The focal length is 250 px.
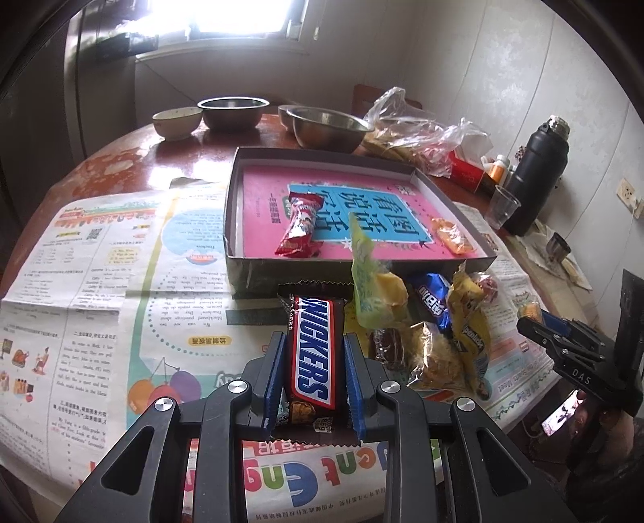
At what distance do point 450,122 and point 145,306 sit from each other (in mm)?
1336

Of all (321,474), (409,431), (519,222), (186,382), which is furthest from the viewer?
(519,222)

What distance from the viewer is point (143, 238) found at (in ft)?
0.691

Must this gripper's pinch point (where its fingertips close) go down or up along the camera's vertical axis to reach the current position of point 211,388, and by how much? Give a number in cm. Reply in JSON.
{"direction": "down", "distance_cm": 3.8}

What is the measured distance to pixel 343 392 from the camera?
9.6cm

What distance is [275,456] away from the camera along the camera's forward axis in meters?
0.118

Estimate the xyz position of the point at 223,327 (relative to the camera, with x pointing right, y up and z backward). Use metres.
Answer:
(-0.067, -0.037, -0.168)

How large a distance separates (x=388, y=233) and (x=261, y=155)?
0.204 m

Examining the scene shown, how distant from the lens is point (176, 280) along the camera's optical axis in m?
0.185

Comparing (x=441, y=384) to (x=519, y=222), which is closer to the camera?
(x=441, y=384)

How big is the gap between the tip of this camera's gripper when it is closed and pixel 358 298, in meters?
0.047

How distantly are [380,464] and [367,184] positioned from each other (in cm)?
35.1

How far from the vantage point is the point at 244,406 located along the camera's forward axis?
2.80 inches

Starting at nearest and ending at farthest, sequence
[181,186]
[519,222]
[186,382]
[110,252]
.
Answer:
[186,382], [110,252], [181,186], [519,222]

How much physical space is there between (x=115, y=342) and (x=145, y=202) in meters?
0.191

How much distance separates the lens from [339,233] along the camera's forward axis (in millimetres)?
254

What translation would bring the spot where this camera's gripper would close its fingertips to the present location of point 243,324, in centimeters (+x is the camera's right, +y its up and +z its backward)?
(-5.3, -0.1, -4.3)

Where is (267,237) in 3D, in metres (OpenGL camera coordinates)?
(-0.046, 0.035, -0.227)

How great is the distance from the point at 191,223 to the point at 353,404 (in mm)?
235

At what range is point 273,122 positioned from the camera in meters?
0.559

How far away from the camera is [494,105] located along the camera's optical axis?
0.652 meters

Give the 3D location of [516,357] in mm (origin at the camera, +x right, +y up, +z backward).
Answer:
(221, -91, -199)

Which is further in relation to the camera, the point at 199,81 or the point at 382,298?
the point at 199,81

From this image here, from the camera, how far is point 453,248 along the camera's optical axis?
0.870 ft

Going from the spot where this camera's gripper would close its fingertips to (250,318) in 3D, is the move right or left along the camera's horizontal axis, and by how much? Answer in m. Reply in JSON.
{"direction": "left", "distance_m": 0.049}

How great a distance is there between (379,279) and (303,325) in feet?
0.262

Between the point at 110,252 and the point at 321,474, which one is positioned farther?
the point at 110,252
